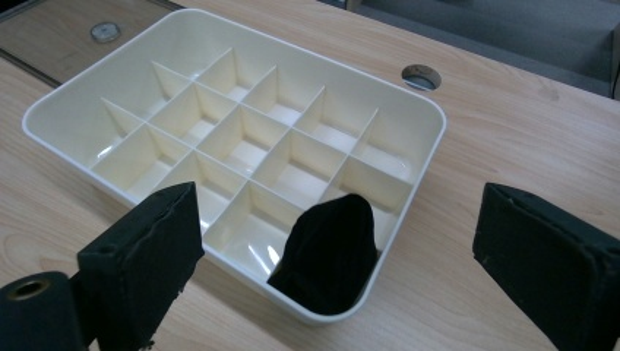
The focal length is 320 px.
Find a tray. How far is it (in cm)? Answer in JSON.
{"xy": [212, 106], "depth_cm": 32.4}
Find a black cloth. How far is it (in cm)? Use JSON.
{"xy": [323, 269], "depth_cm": 21.3}
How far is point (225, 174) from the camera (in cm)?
26.9
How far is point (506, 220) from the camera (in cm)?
7.9
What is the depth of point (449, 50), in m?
0.428
